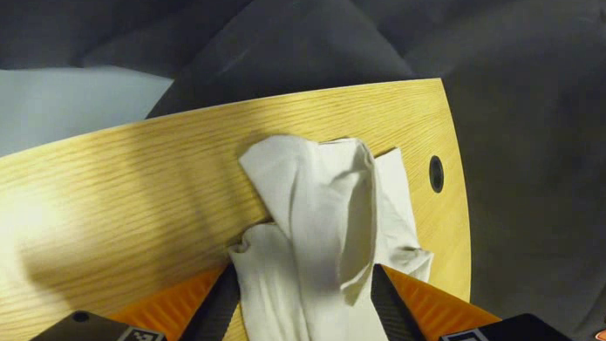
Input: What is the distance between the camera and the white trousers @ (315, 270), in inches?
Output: about 6.1 in
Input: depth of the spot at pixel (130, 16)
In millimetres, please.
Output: about 352 mm
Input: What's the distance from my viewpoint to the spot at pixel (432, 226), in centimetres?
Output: about 33.5 cm
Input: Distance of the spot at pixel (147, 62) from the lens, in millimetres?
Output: about 525 mm
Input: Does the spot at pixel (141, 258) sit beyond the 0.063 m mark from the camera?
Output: yes
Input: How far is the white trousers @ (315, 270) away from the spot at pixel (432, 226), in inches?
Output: about 9.6 in
